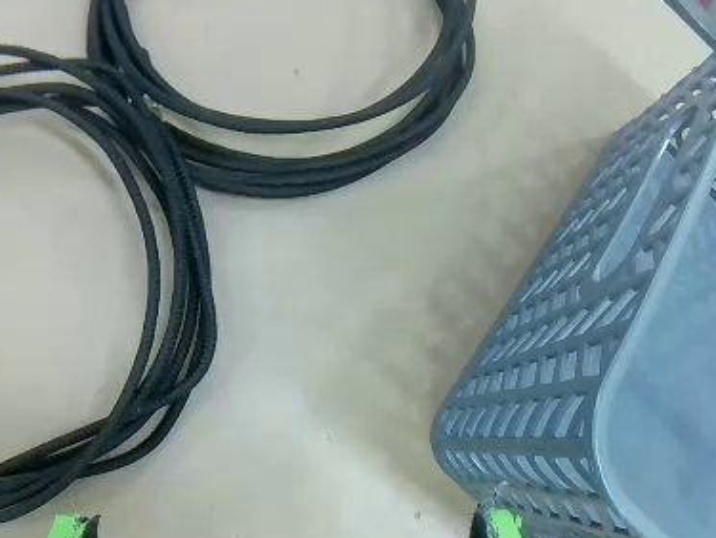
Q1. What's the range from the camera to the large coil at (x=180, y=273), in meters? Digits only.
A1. 0.229

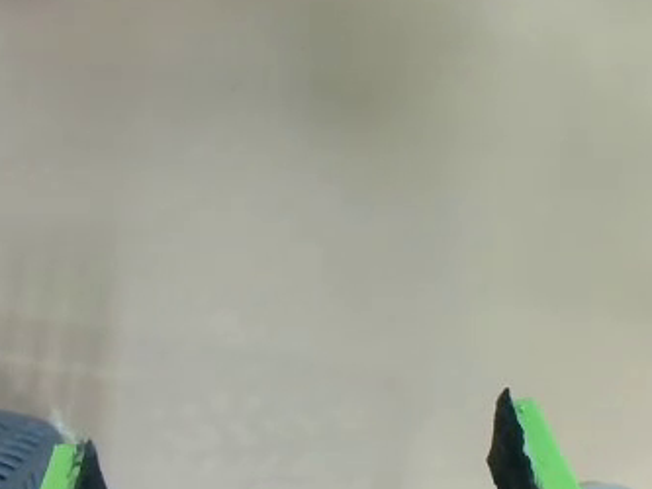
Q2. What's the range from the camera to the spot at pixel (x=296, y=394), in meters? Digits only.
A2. 0.323

